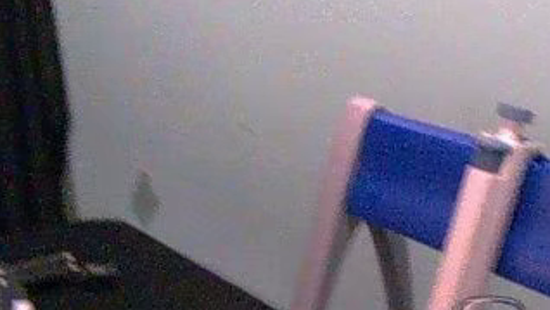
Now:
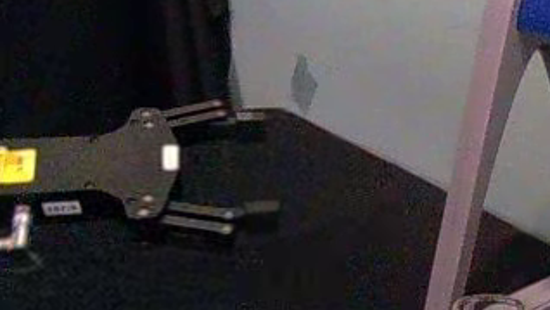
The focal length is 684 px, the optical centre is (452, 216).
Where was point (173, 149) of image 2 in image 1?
[25, 306]
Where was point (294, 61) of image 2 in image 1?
[137, 177]
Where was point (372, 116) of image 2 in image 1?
[214, 240]
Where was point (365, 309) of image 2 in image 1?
out of view
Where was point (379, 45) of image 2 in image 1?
[224, 178]
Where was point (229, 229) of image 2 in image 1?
out of view
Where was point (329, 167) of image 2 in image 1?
[170, 289]
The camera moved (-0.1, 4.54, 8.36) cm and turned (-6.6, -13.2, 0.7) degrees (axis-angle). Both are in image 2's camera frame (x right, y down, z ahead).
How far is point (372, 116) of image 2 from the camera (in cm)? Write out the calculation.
In image 1: (214, 240)
Lens distortion: small
Without the rotation = (214, 240) rotated by (6.6, 13.2, -0.7) degrees = (380, 163)
Disparity in y = 163 − 116 = 47 px
Pixels from centre = 163 − 216 = -53 px
Depth = (focal length × move down − pixels from centre × move ahead) ÷ disparity = (684 × 4.54 − (-53) × 8.36) ÷ 47 = (3105.36 − (-443.08)) ÷ 47 = 3548.44 ÷ 47 = 75.5 cm
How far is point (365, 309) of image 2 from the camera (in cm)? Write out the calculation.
In image 1: out of view, so can't triangulate
Estimated depth ≈ 48.4 cm
